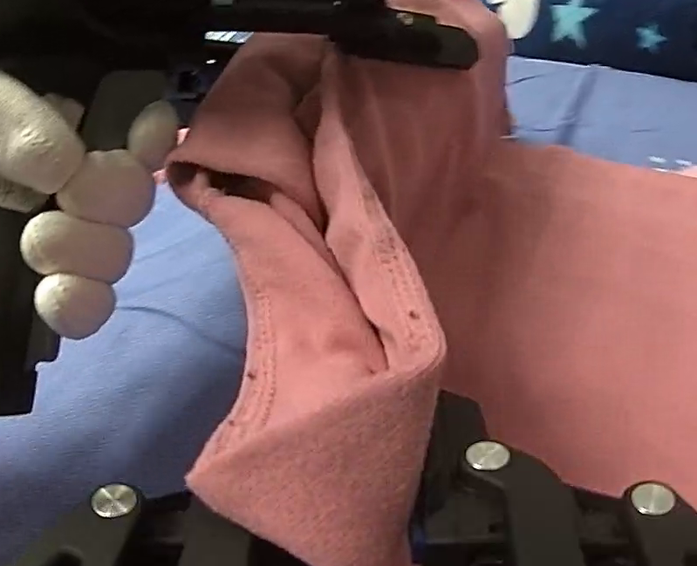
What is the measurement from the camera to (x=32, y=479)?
179 millimetres

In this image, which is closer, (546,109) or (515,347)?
(515,347)

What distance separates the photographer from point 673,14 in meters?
0.351

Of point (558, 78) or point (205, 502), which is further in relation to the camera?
point (558, 78)

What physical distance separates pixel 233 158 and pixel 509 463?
4.08 inches

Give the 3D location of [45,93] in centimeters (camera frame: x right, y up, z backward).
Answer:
(-8.4, 4.9, -12.4)

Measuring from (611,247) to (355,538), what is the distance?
0.195 m

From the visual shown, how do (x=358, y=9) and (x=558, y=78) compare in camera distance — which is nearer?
(x=358, y=9)

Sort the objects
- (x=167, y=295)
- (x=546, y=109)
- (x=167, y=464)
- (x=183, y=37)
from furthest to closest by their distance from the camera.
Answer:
(x=546, y=109) → (x=167, y=295) → (x=167, y=464) → (x=183, y=37)

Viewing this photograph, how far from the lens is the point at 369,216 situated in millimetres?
129

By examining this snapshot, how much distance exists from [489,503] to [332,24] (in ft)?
0.438

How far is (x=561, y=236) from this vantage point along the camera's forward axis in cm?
23.1

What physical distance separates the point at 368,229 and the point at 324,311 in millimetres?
25

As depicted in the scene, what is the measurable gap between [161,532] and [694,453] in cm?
15.8

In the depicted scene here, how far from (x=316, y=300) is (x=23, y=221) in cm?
7.8

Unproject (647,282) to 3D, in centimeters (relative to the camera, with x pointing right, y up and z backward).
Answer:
(12.5, -0.3, -20.1)

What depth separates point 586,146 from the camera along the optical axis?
28.8 cm

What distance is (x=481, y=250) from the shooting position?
0.763 feet

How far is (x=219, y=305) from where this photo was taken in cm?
23.3

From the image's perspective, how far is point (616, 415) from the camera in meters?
0.162

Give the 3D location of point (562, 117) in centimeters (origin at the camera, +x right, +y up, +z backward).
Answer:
(13.8, 10.5, -31.5)

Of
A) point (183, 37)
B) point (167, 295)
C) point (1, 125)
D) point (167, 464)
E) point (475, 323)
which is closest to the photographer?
point (1, 125)

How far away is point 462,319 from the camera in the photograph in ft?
0.673
